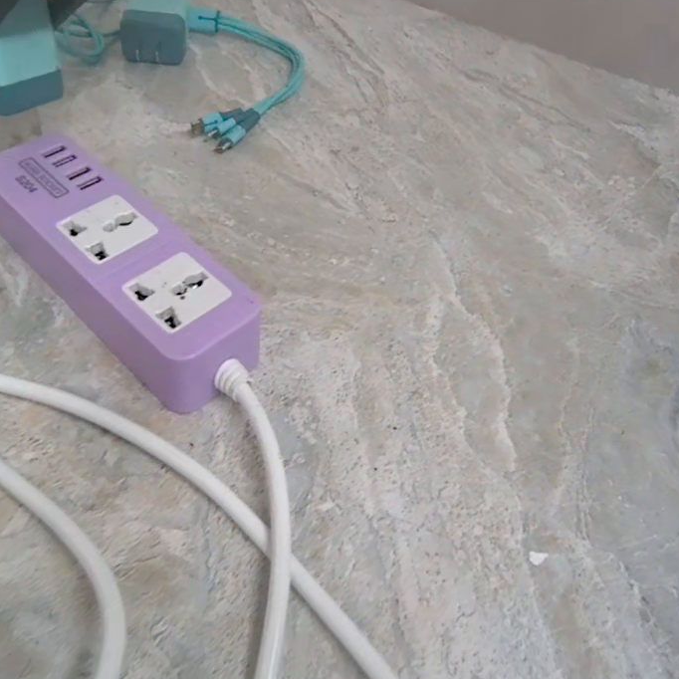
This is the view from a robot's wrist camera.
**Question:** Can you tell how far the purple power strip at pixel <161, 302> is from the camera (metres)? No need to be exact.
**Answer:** 0.28 metres

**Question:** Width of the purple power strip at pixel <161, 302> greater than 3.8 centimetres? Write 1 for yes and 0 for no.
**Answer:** 1

